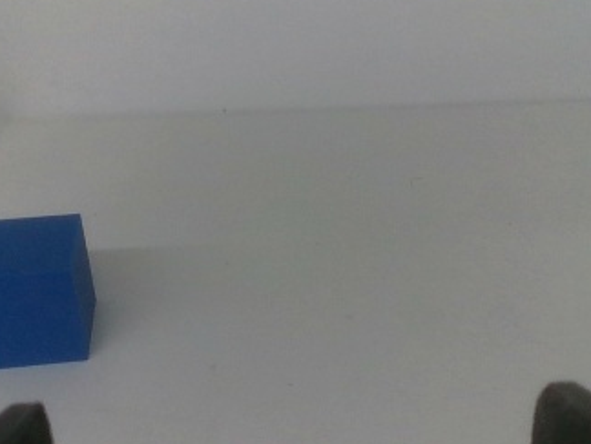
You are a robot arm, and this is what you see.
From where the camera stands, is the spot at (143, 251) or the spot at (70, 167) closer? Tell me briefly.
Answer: The spot at (143, 251).
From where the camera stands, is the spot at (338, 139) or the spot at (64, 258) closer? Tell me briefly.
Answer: The spot at (64, 258).
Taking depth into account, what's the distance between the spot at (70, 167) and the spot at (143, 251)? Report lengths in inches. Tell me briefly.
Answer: About 5.1 inches, straight-line.
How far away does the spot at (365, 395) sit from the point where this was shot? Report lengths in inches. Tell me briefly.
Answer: Roughly 14.0 inches from the viewpoint.
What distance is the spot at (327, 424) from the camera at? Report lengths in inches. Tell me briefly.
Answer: It's about 13.5 inches away.
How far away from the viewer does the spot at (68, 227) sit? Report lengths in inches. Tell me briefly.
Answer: Close to 15.4 inches.
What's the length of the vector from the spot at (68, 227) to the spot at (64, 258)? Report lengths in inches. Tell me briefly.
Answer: 1.1 inches or so.
